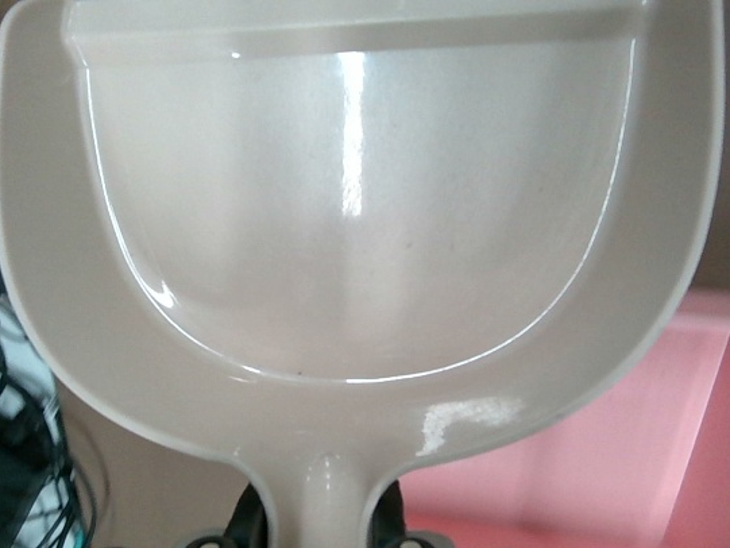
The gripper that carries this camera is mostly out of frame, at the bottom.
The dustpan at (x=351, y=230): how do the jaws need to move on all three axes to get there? Right: 9 millimetres / up: 96 millimetres / forward: 34 millimetres
